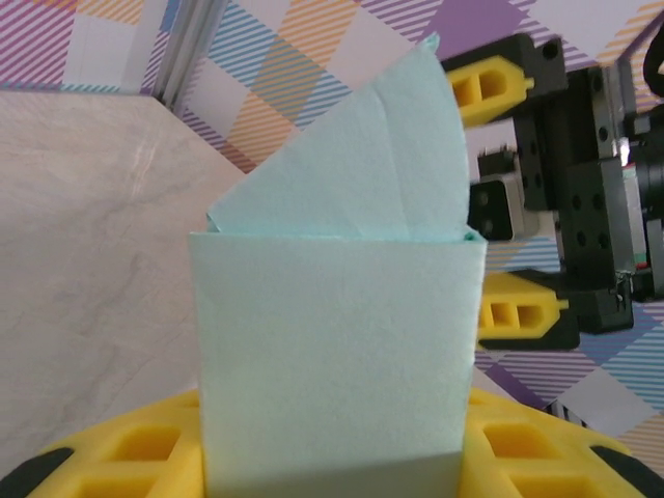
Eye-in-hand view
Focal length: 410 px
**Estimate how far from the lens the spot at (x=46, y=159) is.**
14.7 inches.

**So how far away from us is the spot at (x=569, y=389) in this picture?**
21.5 inches.

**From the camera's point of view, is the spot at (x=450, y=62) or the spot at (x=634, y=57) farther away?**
The spot at (x=634, y=57).

